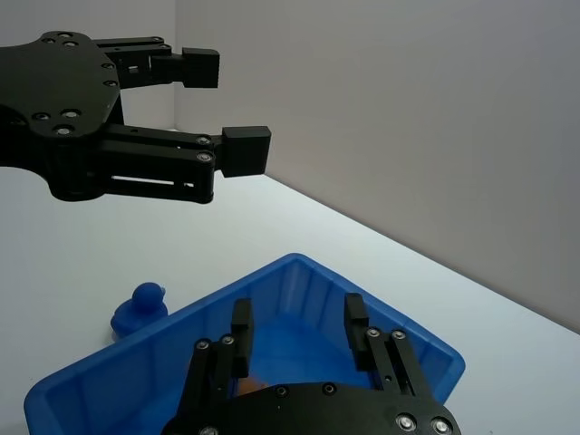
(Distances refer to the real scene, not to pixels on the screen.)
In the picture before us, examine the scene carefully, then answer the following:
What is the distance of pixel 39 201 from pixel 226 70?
40.4 centimetres

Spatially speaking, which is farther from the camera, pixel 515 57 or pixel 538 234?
pixel 538 234

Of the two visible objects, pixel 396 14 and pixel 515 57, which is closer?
pixel 515 57

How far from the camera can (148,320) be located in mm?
325

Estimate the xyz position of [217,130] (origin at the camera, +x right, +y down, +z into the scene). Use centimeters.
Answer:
(-15.5, -18.7, 76.5)

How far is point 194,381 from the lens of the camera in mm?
130

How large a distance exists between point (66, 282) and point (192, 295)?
13.9 cm

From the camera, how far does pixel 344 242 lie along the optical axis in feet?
1.722

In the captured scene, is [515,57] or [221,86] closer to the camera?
[515,57]

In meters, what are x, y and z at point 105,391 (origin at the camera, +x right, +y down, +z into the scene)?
(-0.123, 0.116, 0.236)

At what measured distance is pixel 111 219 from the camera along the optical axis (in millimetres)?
496

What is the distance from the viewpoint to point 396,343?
0.144 m

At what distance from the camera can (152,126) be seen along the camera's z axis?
828 mm

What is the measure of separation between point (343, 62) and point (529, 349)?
1.469 ft

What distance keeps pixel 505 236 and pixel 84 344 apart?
49.2 cm

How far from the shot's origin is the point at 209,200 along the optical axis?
5.34 inches

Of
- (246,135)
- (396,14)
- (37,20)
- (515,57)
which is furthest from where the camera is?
(37,20)

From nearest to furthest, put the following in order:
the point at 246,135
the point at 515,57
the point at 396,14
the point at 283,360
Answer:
the point at 246,135 < the point at 283,360 < the point at 515,57 < the point at 396,14

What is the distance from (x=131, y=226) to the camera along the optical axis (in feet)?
1.605

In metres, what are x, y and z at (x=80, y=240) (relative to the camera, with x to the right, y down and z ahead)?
(-0.266, 0.029, 0.451)

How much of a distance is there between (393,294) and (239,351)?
0.334m

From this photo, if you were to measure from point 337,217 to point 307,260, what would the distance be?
0.808ft

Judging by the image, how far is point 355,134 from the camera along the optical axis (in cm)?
55.6
